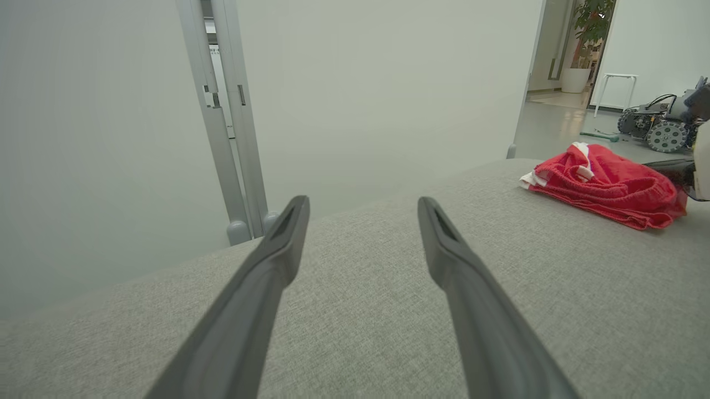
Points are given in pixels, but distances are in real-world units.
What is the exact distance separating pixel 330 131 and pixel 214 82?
0.231m

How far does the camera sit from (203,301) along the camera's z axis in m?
0.196

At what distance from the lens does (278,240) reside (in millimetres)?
78

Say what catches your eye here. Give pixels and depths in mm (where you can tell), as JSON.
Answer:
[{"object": "garment", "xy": [604, 183], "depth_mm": 299}, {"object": "white stool", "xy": [624, 76]}, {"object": "wheeled machine", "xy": [660, 122]}]

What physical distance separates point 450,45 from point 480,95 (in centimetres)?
19.8

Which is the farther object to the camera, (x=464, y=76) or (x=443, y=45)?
(x=464, y=76)

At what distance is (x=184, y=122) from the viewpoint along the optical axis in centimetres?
44.0

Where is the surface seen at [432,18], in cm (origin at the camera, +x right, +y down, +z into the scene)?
(18.1, -39.8, 61.6)

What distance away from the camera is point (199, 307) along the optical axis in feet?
0.621

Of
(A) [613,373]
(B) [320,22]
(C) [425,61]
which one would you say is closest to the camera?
(A) [613,373]

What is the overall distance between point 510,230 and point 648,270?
0.108m

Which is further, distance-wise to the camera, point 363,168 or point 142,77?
point 363,168

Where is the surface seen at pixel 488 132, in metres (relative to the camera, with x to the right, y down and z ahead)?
(0.442, -0.190, 0.880)

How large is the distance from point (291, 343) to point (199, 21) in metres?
0.473

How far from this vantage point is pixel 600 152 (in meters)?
0.350

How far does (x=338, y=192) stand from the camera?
0.643m

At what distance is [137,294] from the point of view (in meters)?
0.210

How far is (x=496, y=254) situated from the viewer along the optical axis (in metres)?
0.234
